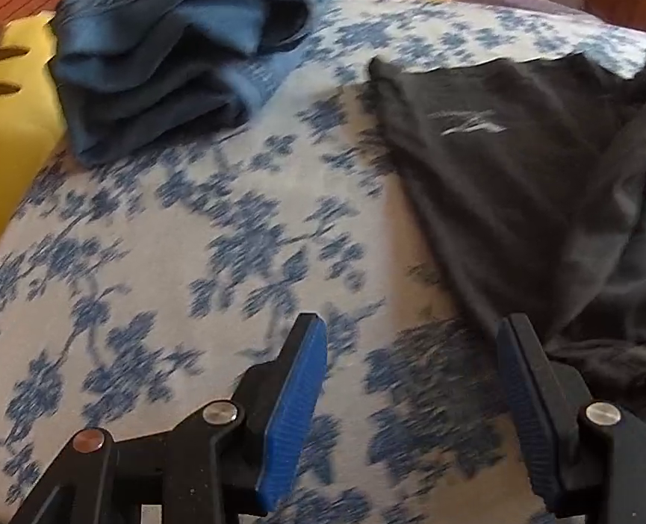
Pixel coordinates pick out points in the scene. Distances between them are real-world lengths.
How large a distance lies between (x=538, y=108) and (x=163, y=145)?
232 millimetres

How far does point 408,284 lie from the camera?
0.183m

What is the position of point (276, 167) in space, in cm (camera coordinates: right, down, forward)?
(-2.4, -4.7, 23.1)

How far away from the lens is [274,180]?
0.225 meters

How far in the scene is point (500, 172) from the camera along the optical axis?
0.220m

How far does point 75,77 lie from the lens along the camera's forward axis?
0.199 metres

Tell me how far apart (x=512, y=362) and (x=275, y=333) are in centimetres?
9.7

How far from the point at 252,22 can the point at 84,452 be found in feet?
0.703

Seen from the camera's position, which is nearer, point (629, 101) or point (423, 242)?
point (423, 242)

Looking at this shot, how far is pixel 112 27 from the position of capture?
19.9 centimetres

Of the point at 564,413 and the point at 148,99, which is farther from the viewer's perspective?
the point at 148,99

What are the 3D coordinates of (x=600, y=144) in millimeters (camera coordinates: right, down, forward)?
(164, -69, 233)

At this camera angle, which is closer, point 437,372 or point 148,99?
point 437,372

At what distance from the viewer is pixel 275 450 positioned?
7.7 cm

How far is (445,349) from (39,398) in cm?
15.7

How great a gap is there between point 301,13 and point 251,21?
0.028m

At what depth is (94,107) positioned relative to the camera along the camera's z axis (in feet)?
0.717

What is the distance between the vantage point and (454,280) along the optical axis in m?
0.176

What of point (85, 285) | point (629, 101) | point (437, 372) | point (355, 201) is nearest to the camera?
point (437, 372)

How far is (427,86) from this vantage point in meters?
0.279

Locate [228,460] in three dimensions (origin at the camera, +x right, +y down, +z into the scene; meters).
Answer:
(-0.017, 0.034, 0.075)

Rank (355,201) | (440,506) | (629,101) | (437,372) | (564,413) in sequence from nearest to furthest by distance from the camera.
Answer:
(564,413), (440,506), (437,372), (355,201), (629,101)

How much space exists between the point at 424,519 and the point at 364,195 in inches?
5.72
